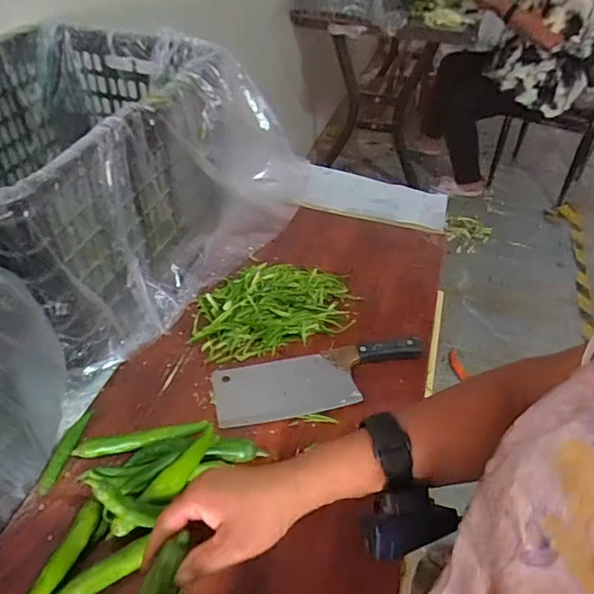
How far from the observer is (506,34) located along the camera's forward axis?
88.76 inches

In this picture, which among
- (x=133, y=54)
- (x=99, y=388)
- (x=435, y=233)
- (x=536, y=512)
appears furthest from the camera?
(x=435, y=233)

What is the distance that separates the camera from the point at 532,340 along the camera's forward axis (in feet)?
6.20

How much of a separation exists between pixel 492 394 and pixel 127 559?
1.213 ft

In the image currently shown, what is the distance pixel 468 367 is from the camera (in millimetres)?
1742

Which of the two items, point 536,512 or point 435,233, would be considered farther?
point 435,233

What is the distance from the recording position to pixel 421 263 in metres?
0.87

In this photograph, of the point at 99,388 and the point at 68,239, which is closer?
the point at 68,239

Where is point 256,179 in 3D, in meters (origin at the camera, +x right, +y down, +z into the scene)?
(-0.069, -0.202, 0.868)

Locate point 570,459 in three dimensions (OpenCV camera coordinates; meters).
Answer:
(0.130, 0.077, 0.239)

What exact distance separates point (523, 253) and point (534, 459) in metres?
2.11

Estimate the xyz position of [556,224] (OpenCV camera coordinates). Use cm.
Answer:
(118.4, -33.3, 230.4)

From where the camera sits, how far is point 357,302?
78.8cm

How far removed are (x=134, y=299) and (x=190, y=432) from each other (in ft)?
0.67

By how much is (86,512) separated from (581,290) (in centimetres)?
204.8

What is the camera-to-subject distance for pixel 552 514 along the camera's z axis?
0.24 metres

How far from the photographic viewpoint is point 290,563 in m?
0.49

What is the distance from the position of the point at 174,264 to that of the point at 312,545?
0.43m

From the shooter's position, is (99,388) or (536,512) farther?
(99,388)

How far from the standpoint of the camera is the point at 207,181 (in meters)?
0.76

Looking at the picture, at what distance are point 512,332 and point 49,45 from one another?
5.581ft

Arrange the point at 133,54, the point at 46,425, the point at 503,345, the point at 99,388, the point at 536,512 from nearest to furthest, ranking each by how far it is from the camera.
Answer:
the point at 536,512, the point at 46,425, the point at 99,388, the point at 133,54, the point at 503,345

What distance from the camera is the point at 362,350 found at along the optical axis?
0.69m
